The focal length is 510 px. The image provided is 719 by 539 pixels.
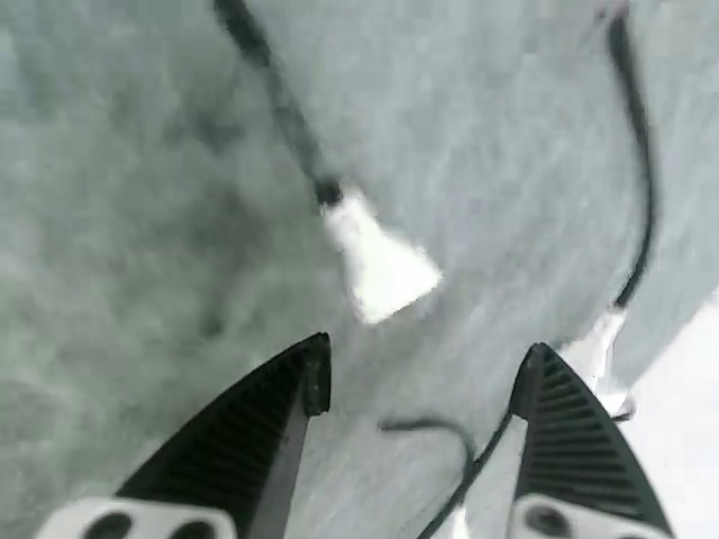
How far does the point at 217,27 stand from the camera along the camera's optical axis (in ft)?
0.313

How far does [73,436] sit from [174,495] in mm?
74

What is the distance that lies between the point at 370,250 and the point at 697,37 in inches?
5.50

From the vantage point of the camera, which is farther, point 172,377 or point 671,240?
point 671,240

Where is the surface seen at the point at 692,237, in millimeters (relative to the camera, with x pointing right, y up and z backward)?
(181, 18, -285)

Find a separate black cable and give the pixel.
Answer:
[645,157]

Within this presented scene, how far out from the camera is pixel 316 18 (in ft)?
0.342

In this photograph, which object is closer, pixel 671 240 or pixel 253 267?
pixel 253 267

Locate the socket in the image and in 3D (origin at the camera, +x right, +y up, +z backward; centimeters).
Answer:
(381, 271), at (0.4, 0.0, -16.1)

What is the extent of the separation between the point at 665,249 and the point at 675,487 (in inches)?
5.98

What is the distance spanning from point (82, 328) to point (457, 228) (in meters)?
0.112

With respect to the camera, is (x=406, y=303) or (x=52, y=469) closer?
(x=52, y=469)

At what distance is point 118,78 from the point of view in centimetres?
9.2

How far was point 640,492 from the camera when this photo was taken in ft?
0.262

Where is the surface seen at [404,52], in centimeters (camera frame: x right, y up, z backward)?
(0.8, 5.1, -12.0)

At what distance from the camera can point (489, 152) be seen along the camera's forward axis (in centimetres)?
15.6

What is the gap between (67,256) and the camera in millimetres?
106

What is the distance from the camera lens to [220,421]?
3.79 inches

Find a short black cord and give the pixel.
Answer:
(289, 117)

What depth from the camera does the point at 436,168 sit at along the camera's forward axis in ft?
0.485

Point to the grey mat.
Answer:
(125, 225)
